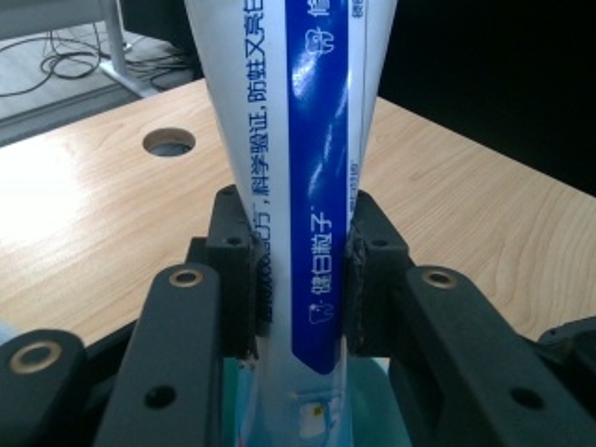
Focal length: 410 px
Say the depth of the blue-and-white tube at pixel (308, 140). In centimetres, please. ~8.2 cm
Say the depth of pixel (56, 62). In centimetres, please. ~166.7 cm
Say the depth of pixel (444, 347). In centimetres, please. ~6.2 cm
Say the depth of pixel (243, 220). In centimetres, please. ~9.1 cm
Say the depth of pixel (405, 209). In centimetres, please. ~34.9 cm
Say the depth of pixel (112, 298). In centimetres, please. ~24.5 cm
